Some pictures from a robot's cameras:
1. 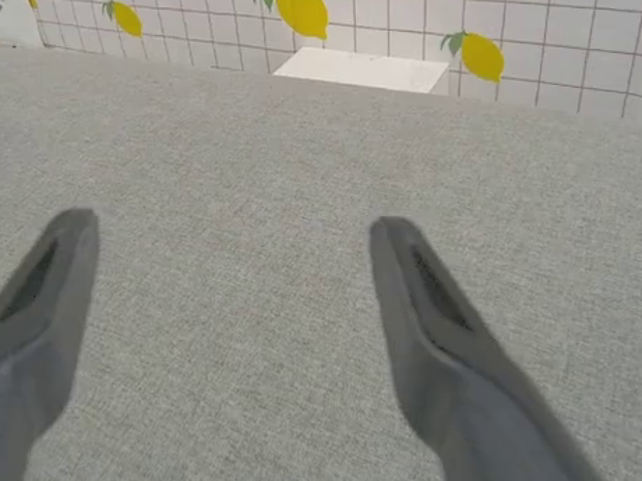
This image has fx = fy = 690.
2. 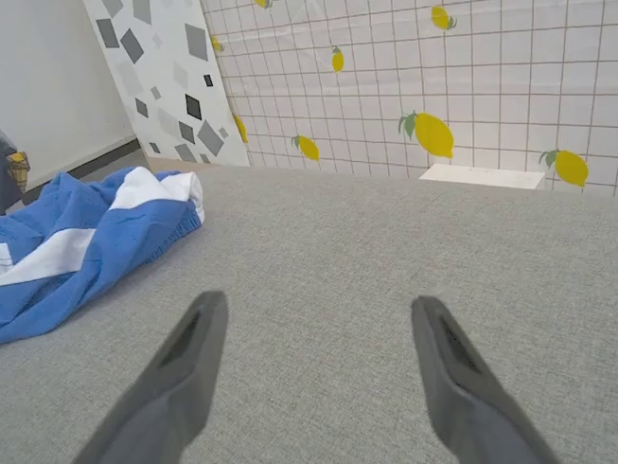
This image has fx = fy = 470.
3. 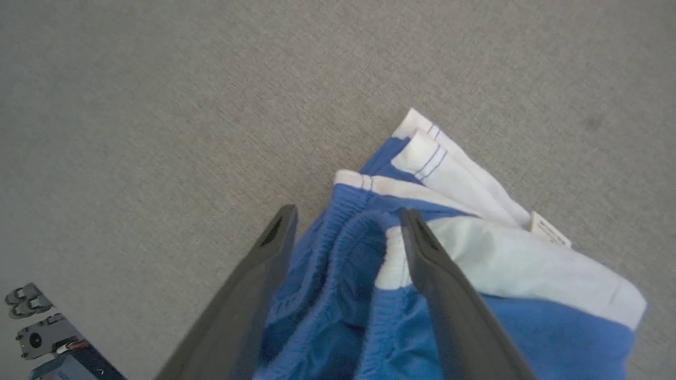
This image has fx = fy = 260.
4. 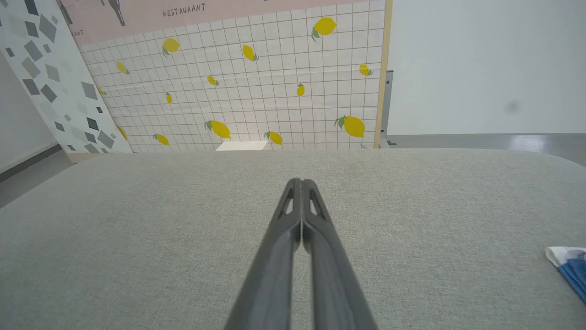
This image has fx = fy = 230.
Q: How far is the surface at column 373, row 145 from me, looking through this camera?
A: 91.2 cm
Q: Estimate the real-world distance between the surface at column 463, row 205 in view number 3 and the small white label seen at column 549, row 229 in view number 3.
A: 5.3 cm
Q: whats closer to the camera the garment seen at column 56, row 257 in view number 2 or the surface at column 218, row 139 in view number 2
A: The garment seen at column 56, row 257 in view number 2
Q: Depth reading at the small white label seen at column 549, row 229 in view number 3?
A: 14.2 cm
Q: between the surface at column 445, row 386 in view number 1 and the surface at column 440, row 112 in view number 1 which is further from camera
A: The surface at column 440, row 112 in view number 1
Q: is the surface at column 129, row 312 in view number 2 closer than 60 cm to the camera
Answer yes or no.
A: Yes
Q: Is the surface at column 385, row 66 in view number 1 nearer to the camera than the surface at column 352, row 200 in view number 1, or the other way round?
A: The surface at column 352, row 200 in view number 1
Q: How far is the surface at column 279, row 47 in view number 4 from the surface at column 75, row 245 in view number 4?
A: 76.1 cm
